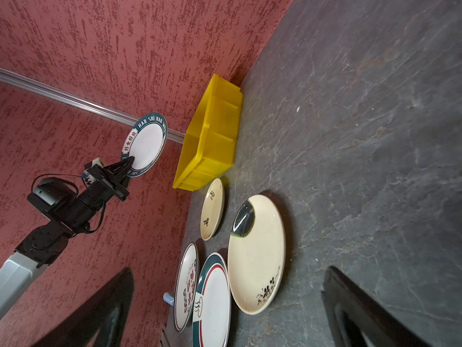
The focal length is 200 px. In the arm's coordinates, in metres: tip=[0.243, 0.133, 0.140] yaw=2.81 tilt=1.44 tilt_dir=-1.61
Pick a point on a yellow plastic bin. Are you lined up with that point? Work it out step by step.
Yellow plastic bin: at (206, 158)
Spot straight below the gripper: (398, 306)
Offset right in the image ≈ -0.204 m
Offset up in the image ≈ 0.314 m
Image right, in the arm's axes = (cos(yaw), sin(yaw)) = (cos(2.81), sin(2.81)) = (-0.946, 0.326)
Image up, in the arm's axes = (-sin(yaw), cos(yaw)) = (-0.326, -0.946)
Move = offset right · image right + offset up · image up = -0.204 · (-0.946, 0.326) + 0.314 · (-0.326, -0.946) = (0.091, -0.364) m
Target = tip + move = (0.243, 0.133) + (0.091, -0.364) = (0.334, -0.231) m
Distance to move = √(0.091² + (-0.364)²) = 0.375 m
Lined up (within 0.02 m)? 0.375 ≥ 0.02, so no
